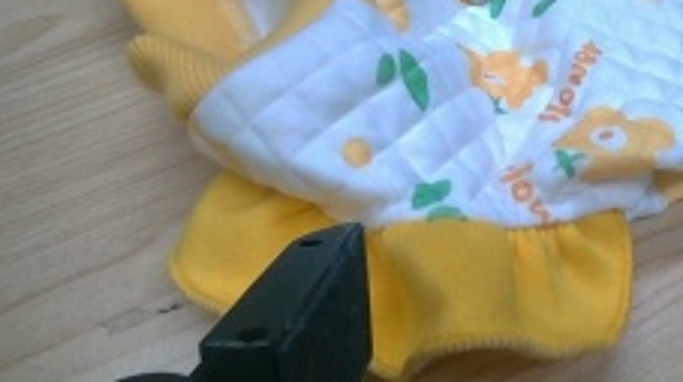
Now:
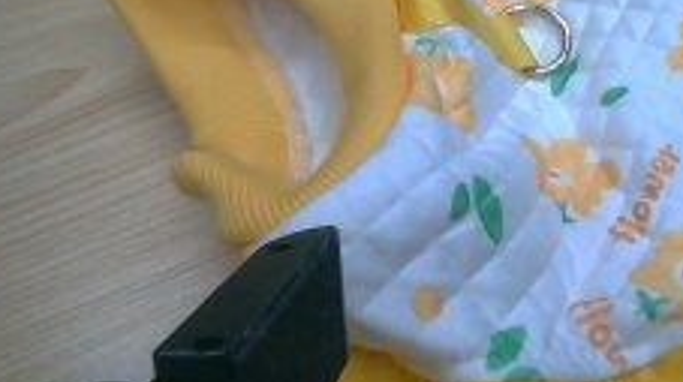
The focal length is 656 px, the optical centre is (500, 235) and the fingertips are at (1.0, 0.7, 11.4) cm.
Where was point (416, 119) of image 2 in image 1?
[347, 4]
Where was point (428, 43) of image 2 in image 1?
out of view
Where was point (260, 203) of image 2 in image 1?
[204, 72]
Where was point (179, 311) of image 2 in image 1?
[147, 209]
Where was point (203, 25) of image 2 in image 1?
out of view
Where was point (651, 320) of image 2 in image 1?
[570, 176]
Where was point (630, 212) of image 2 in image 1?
[557, 99]
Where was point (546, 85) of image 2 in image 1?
[485, 10]
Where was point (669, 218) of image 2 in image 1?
[590, 97]
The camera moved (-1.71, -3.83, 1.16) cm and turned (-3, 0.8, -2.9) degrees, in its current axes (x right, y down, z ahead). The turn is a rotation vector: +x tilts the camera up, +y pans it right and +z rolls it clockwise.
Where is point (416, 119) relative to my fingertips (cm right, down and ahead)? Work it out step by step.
Match in image 1: (347, 4)
Lens distortion: small
Corrected for the turn = (347, 4) rotated by (3, -0.8, 2.9) degrees = (347, -44)
Disparity in y = -44 - 119 = -163 px
Pixels from centre = -44 - 235 = -279 px
Depth = (focal length * move down - pixels from centre * move ahead) / disparity = (656 * (-3.83) - (-279) * 1.16) / (-163) = (-2512.48 - (-323.64)) / (-163) = -2188.84 / (-163) = 13.4 cm
Right of the camera = (x - centre x) * depth / focal length = (416 - 500) * 13.4 / 656 = -1.7 cm
Down from the camera = (y - centre y) * depth / focal length = (119 - 235) * 13.4 / 656 = -2.4 cm
Offset = (right, down, depth) - fingertips = (-1.7, -2.4, 13.4) - (1.0, 0.7, 11.4) = (-2.7, -3.1, 2.0) cm
Is that point where the fingertips would close? no
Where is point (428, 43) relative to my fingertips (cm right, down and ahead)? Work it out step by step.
Match in image 1: out of view, so can't triangulate
Estimated depth ≈ 15.3 cm
Right of the camera = (x - centre x) * depth / focal length = (428 - 500) * 15.3 / 656 = -1.7 cm
Down from the camera = (y - centre y) * depth / focal length = (43 - 235) * 15.3 / 656 = -4.5 cm
Offset = (right, down, depth) - fingertips = (-1.7, -4.5, 15.3) - (1.0, 0.7, 11.4) = (-2.7, -5.2, 3.9) cm
Is that point where the fingertips would close? no
